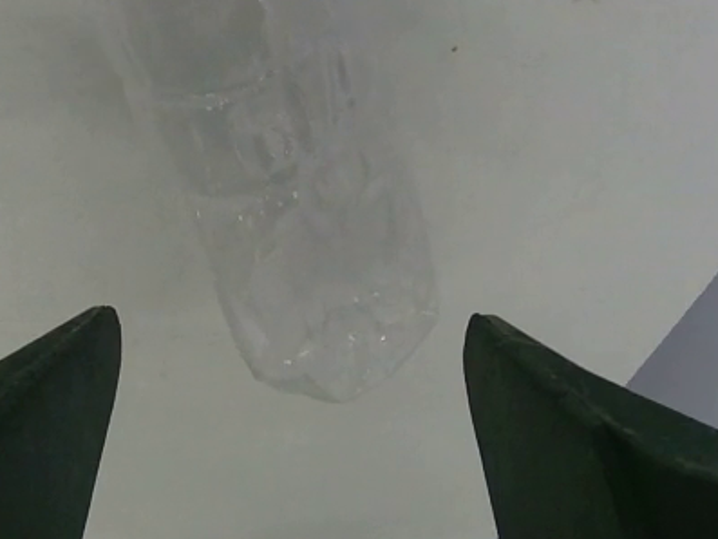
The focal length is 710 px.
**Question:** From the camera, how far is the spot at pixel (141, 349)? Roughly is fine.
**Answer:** 0.26 m

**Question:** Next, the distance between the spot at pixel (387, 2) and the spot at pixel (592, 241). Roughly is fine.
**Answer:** 0.16 m

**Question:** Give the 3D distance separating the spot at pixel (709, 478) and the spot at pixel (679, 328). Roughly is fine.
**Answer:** 0.42 m

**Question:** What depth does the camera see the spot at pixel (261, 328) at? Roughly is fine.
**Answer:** 0.27 m

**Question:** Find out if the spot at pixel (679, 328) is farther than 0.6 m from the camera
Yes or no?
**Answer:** no

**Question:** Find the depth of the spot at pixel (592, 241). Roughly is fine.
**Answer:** 0.32 m

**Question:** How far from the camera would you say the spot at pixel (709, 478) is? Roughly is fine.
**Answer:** 0.07 m

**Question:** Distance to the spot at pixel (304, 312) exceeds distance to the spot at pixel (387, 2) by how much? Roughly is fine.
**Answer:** 0.06 m

